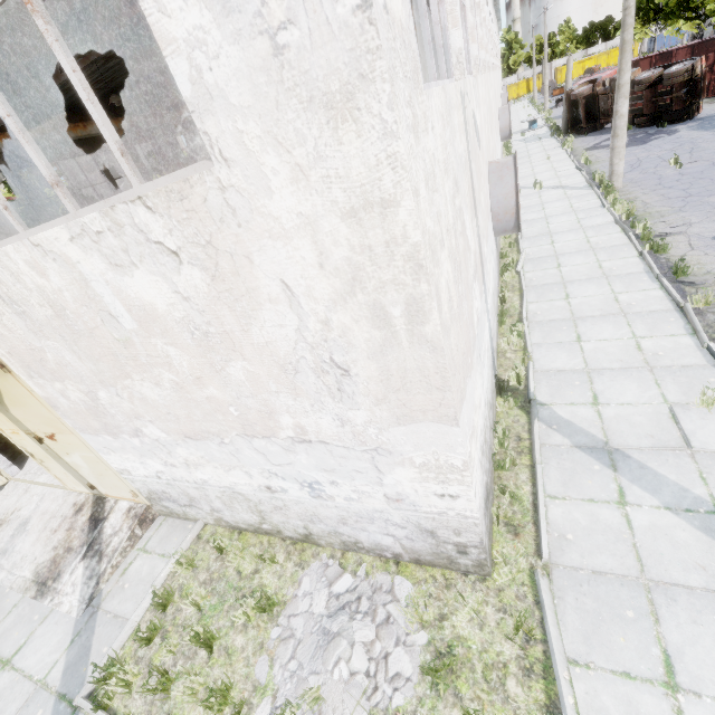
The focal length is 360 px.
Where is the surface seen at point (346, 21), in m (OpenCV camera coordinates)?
(-0.05, -1.67, 1.78)

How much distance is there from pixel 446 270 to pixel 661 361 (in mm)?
6341

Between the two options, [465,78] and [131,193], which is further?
[465,78]

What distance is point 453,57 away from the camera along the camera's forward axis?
5.31 metres

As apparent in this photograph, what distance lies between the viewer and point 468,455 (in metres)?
3.58

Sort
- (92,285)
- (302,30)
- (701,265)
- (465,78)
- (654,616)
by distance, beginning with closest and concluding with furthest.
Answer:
(302,30), (92,285), (654,616), (465,78), (701,265)

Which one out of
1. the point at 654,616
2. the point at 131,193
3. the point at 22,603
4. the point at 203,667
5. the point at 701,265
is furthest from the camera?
the point at 701,265

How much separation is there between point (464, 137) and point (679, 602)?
20.1 feet

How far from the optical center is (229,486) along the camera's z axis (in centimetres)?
552

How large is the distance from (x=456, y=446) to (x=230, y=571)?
189 inches

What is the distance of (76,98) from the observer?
53.3ft

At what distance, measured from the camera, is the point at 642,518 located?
4766mm

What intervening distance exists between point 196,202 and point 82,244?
149cm

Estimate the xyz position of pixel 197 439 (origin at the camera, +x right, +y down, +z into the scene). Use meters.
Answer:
(-2.21, 1.13, 4.92)

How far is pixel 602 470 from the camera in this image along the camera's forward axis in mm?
5445

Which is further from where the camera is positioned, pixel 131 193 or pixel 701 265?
pixel 701 265

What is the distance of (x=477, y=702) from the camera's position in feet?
12.6

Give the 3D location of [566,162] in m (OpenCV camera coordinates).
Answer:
(11.95, -11.12, 20.39)

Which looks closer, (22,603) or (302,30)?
(302,30)

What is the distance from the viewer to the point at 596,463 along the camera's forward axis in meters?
5.58

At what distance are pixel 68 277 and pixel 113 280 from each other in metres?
0.61

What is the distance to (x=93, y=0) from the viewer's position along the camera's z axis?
32.1 ft

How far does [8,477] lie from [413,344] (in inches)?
484
